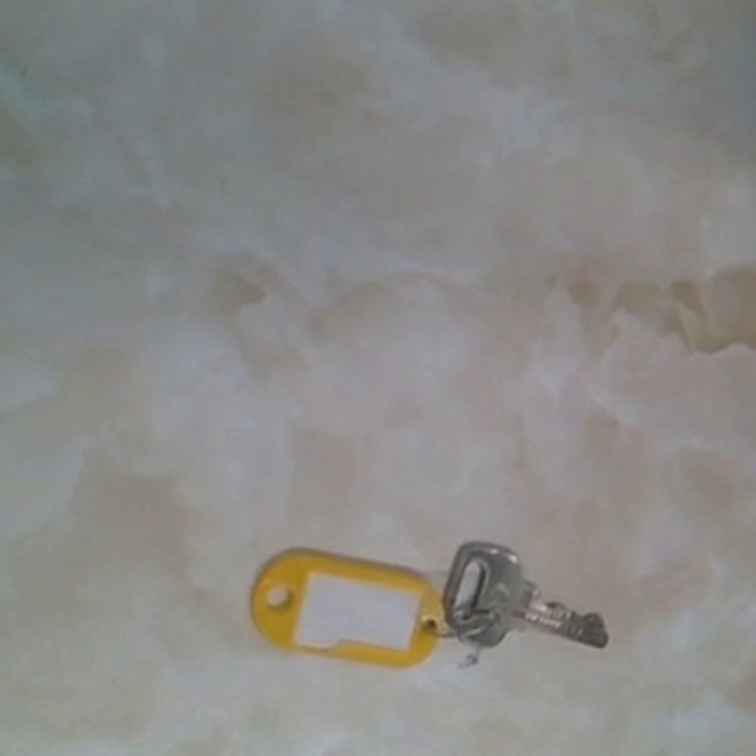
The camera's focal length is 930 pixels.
[request] Which one, the yellow tag at <320, 604> or the key at <491, 599>, is not the rightmost of the two?
(A) the yellow tag
(B) the key
[reply] A
[request] Which side of the key at <491, 599> would I tap, left or right as seen in the image, to move it closer to the yellow tag at <320, 604>?
(A) left
(B) right
[reply] B
